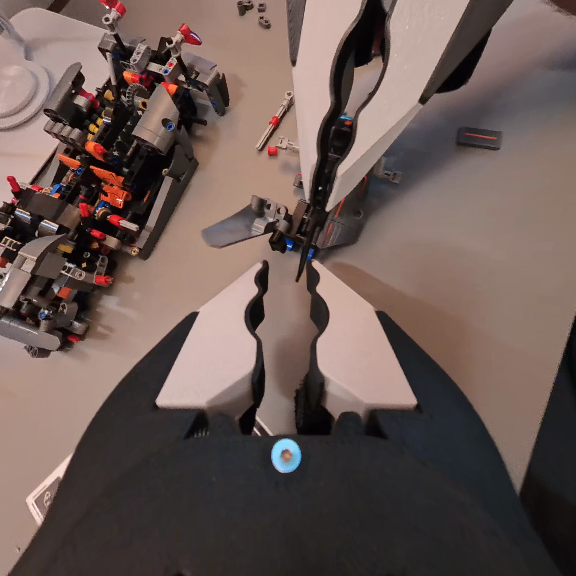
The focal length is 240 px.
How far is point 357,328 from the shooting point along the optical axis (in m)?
0.09

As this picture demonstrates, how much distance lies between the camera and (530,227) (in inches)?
7.23

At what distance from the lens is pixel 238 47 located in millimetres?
247

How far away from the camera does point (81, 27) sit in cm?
26.8

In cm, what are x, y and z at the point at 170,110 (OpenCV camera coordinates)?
(-8.9, -13.4, 18.2)

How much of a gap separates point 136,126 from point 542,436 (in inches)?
14.31

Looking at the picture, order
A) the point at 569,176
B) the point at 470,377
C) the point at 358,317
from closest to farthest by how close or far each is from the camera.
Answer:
the point at 358,317 < the point at 470,377 < the point at 569,176

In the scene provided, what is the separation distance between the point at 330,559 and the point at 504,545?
1.12 inches

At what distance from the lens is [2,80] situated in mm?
249

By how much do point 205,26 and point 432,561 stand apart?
1.326ft

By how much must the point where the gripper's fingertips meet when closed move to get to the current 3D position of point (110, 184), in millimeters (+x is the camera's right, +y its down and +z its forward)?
(-151, -72, 53)

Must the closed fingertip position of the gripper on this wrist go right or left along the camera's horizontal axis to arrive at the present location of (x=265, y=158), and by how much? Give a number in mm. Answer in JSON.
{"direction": "left", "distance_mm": 21}

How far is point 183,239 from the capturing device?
0.21 meters

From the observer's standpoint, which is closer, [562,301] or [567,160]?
[562,301]

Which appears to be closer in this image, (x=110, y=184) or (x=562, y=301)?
(x=562, y=301)

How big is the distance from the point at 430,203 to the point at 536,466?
0.20 meters

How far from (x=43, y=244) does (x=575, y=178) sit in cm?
38.7

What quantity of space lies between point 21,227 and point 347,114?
11.04 inches

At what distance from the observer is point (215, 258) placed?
0.20m

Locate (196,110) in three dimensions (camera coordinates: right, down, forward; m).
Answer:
(-0.087, -0.169, 0.230)

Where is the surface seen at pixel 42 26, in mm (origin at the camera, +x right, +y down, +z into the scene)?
(-277, -294, 273)

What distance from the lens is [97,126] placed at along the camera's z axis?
0.669ft

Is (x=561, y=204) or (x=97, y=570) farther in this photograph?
(x=561, y=204)

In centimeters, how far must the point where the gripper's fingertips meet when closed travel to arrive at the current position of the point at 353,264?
6.4

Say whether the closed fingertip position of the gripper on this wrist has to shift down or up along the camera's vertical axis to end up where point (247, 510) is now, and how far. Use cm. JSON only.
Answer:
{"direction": "down", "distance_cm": 5.4}

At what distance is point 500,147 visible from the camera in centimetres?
19.9

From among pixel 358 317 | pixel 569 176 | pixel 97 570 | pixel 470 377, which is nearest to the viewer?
pixel 97 570
